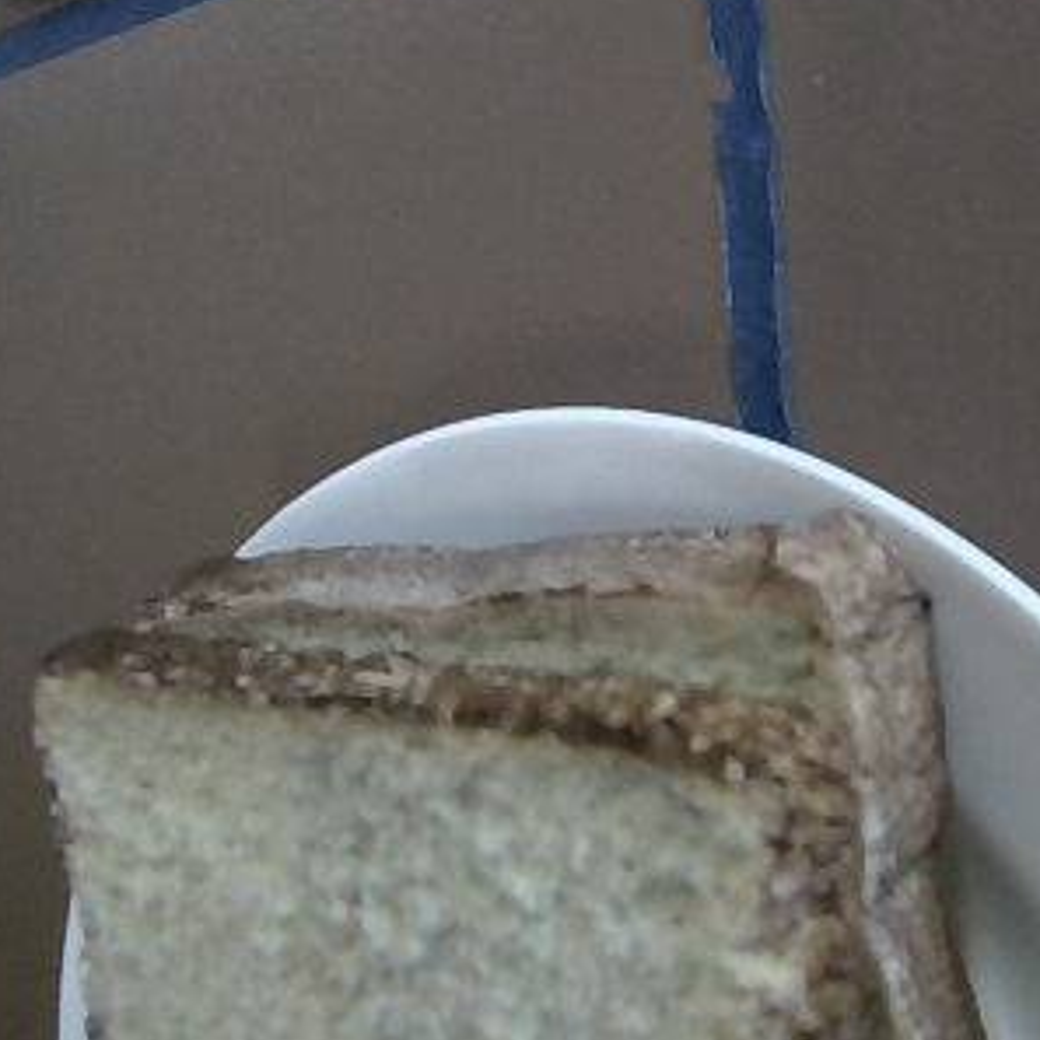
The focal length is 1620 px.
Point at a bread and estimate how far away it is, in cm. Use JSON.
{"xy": [695, 709], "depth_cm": 14.5}
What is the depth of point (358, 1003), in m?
0.162
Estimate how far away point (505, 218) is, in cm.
25.3
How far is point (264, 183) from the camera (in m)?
0.286
